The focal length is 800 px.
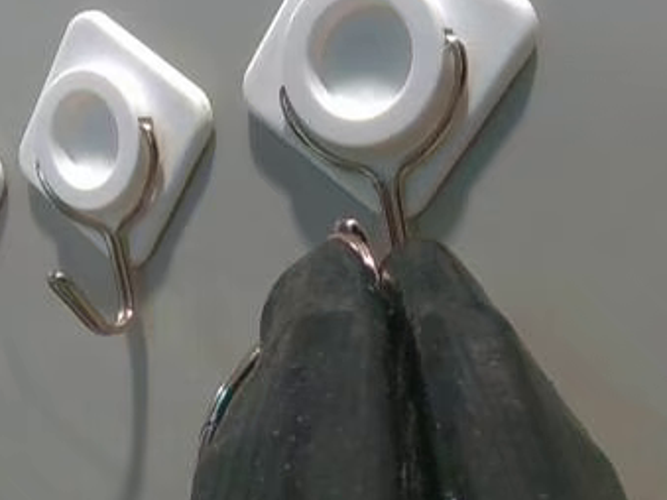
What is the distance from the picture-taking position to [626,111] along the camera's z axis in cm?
11.7

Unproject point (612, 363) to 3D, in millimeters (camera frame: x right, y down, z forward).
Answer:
(42, 17, 122)

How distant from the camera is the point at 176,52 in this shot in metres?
0.156

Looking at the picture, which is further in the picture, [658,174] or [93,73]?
[93,73]

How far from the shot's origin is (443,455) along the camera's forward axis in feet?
0.208

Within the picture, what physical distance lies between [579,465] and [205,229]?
0.351 feet

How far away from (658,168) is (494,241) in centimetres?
2.7

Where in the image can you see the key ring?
(233, 386)

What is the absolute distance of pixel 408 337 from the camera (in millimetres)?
77

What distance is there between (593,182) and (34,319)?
13.0cm

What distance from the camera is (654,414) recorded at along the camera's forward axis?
0.121 metres

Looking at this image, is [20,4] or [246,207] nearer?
[246,207]

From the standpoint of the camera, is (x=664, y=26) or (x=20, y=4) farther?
(x=20, y=4)

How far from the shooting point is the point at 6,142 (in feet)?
0.599

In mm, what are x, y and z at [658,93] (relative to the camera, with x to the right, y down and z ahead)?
(46, -22, 115)

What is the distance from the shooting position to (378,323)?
76mm

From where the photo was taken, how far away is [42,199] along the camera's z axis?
18.1cm

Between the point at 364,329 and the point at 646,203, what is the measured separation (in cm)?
6.3
